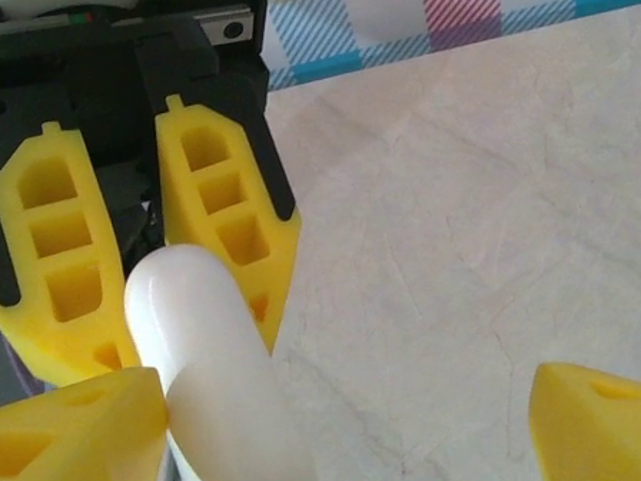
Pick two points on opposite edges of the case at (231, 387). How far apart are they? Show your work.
Actual size ≈ 1.9 cm
Opposite edges: (168, 410), (273, 373)
Apparent size = √((273 - 168)² + (410 - 373)²) = 111 px
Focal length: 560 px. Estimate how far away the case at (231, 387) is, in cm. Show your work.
Depth = focal length × actual size / apparent size = 560 × 1.9 / 111 = 9.6 cm
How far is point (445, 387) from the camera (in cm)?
39.0
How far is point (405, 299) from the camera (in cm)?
44.1
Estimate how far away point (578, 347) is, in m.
0.384
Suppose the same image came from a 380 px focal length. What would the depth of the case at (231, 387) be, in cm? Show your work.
Depth = focal length × actual size / apparent size = 380 × 1.9 / 111 = 6.5 cm
